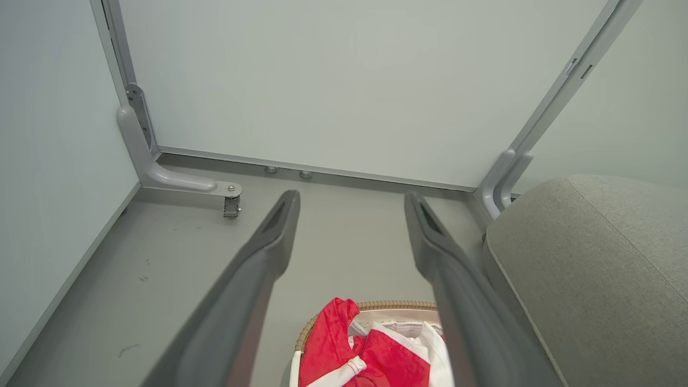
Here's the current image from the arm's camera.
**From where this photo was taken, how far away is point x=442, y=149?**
28.9 inches

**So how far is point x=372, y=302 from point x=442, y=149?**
19.3 inches

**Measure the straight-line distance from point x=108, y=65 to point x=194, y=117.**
8.1 inches

